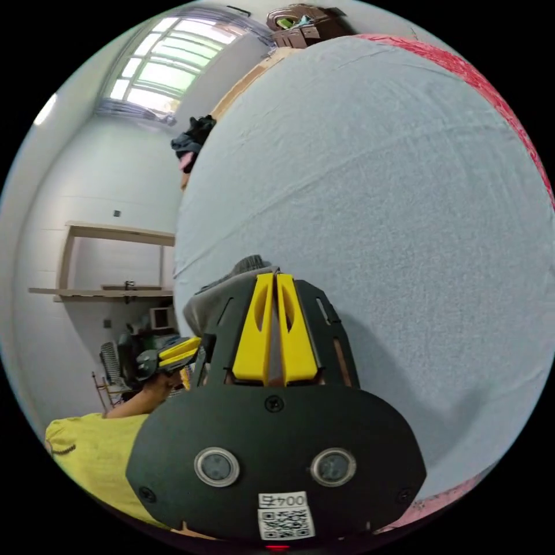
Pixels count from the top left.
Q1. Depth of pixel (171, 220) minus depth of pixel (301, 240)?
A1. Behind pixel (301, 240), at a greater camera distance, sits pixel (171, 220), by 66.7 inches.

Q2. Say whether pixel (237, 325) sits closer to the lens than pixel (210, 191) does. Yes or no?
A2. Yes

Q3. Which is nearer to us in this shot, pixel (329, 275) or pixel (419, 261)?
A3. Comparing pixel (329, 275) and pixel (419, 261), the smaller distance from the camera belongs to pixel (419, 261).

Q4. What's the distance to pixel (306, 356) from the camera position?
A4. The camera sees pixel (306, 356) at a depth of 2.6 inches.

